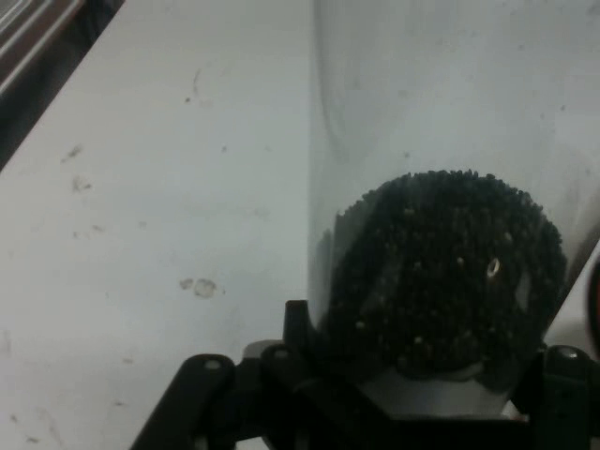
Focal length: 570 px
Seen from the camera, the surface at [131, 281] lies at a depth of 31.7 cm.
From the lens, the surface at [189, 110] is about 44.2 cm away.
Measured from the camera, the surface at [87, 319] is 29.9 cm away.
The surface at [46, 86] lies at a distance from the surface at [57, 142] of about 34.4 cm.
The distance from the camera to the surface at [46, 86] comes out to 70.3 cm.
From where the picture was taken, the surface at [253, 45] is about 52.0 cm away.
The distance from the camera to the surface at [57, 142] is 40.9 cm.
